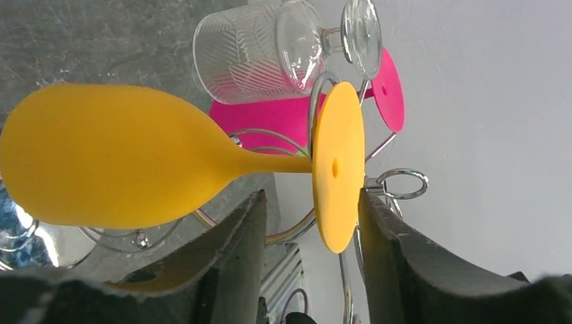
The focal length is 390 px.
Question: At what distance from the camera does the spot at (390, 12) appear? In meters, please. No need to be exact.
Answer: 0.75m

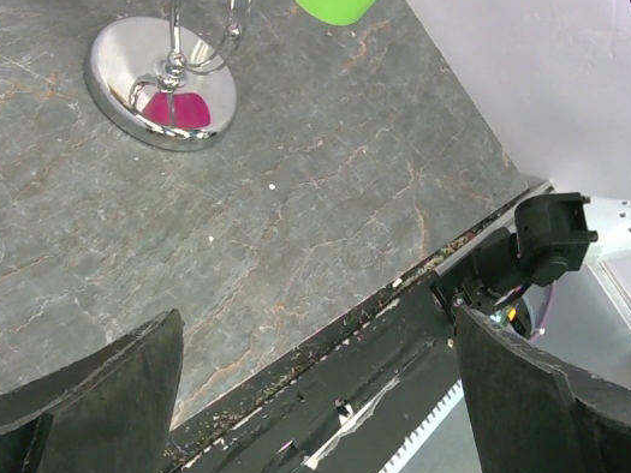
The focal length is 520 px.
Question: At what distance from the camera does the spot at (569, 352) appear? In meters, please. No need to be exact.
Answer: 0.70m

